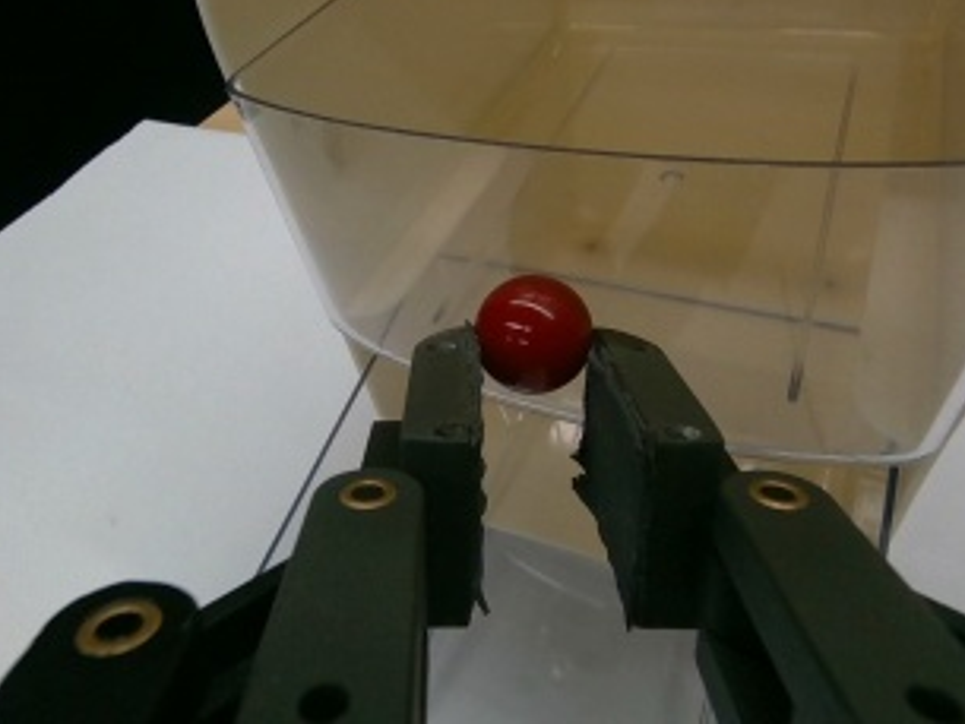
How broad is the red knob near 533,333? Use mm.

18 mm.

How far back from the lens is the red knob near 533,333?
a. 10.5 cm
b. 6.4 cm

a.

